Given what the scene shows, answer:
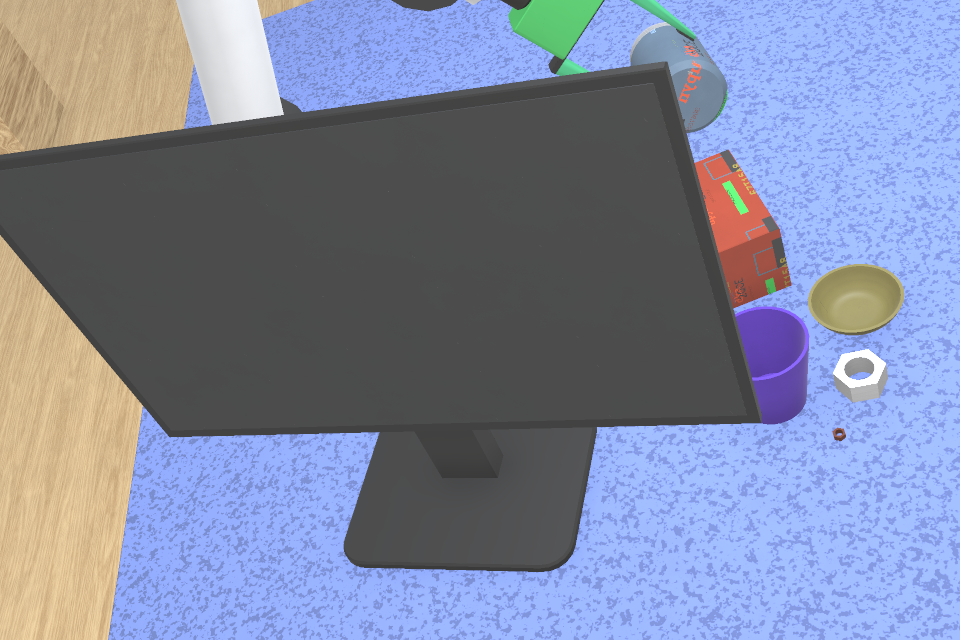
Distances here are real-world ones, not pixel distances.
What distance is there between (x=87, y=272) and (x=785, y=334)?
585mm

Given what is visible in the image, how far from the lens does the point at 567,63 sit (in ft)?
3.927

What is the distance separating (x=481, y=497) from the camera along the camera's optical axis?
1082mm

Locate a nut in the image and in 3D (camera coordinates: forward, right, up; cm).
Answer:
[858,365], at (104.5, 32.8, -3.9)

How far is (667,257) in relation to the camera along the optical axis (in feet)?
2.678

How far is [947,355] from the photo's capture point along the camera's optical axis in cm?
103.4

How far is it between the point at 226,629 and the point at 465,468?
260mm

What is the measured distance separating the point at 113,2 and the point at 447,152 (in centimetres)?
376.5

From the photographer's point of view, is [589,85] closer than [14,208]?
Yes

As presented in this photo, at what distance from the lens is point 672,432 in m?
1.074

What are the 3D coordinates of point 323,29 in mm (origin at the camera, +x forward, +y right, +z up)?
(1773, -230, 426)

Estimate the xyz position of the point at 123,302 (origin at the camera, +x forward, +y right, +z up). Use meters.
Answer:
(0.992, -0.293, 0.014)

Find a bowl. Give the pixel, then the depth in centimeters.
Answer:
(856,299), 110.2 centimeters

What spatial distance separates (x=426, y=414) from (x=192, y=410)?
0.229 m

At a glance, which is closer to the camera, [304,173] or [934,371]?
[304,173]

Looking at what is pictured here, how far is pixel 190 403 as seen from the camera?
3.571 feet

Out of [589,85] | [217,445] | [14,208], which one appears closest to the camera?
[589,85]

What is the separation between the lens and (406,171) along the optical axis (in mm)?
808

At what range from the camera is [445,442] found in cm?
106.6
